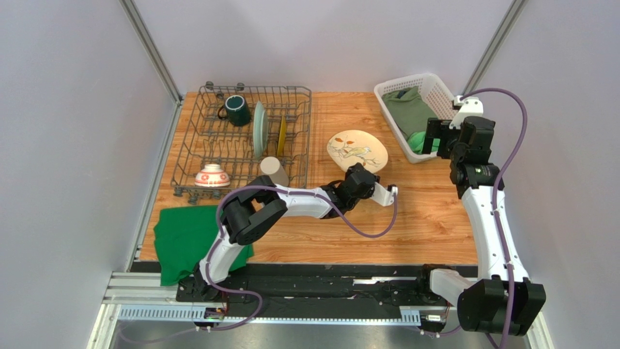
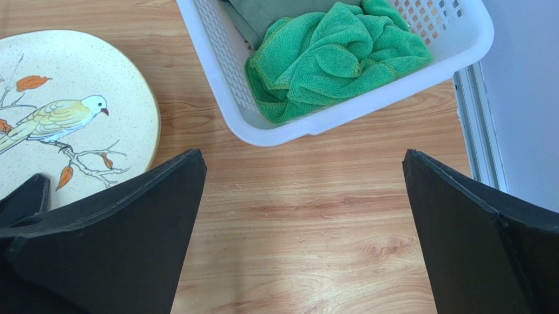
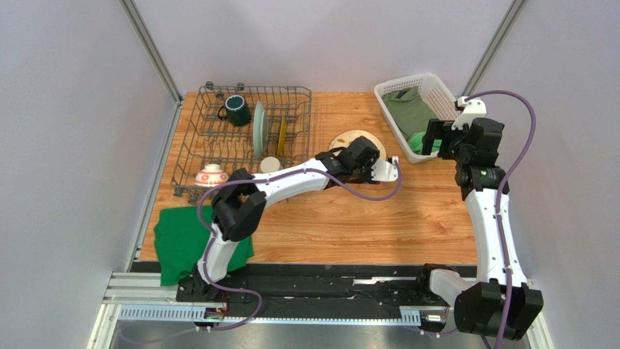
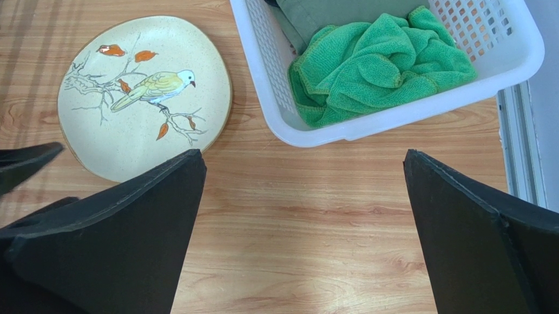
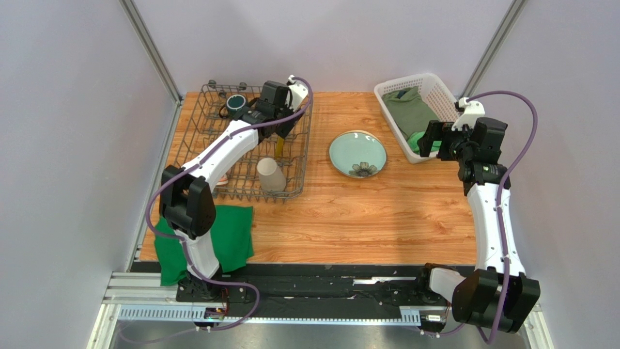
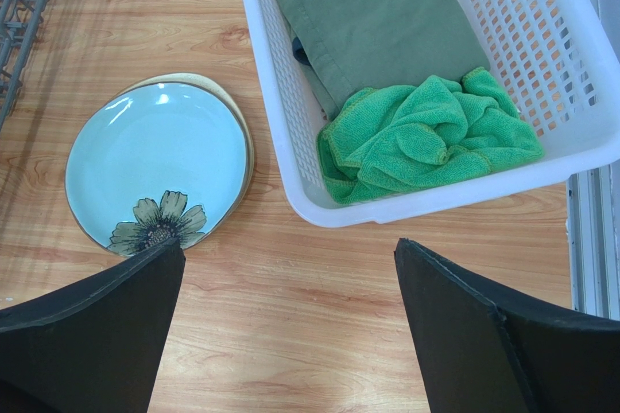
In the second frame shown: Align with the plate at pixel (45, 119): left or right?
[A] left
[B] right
A

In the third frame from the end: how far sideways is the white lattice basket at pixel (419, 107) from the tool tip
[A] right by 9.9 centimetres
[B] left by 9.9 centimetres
A

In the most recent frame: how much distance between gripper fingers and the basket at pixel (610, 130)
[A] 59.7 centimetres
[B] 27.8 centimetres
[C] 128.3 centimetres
B

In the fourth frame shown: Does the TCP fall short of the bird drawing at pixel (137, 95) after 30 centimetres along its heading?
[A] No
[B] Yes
A

